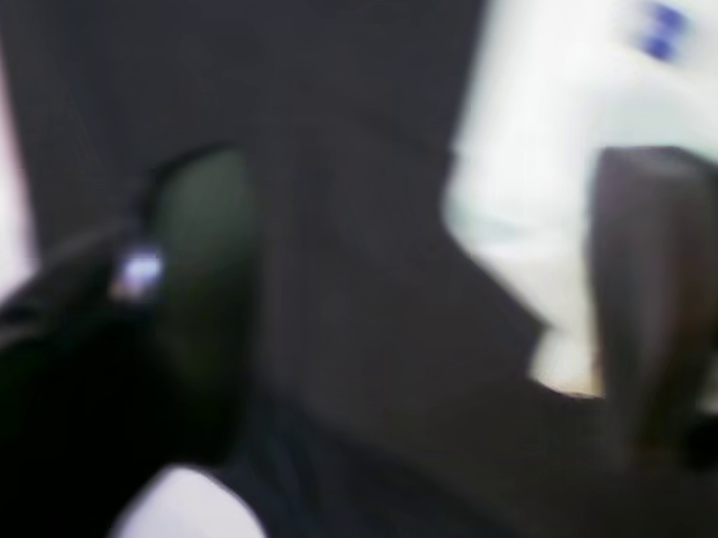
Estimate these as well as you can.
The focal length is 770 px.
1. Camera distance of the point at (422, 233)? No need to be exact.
approx. 26 cm
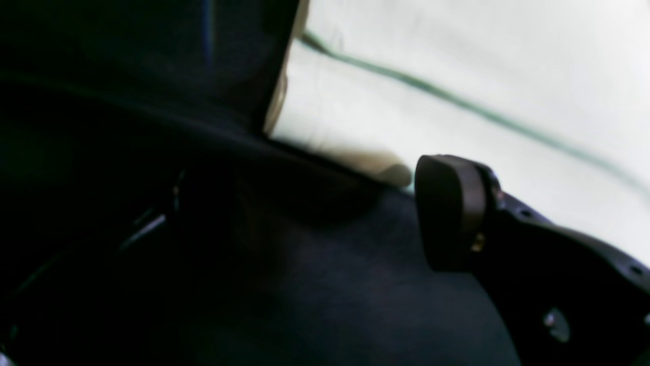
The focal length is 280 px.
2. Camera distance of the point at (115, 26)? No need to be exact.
approx. 11 cm
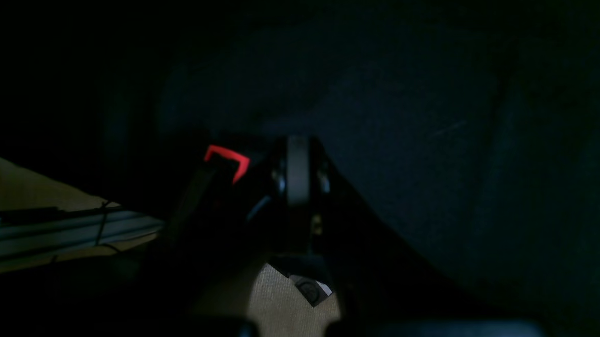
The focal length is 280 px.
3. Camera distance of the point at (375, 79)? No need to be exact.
approx. 17 cm
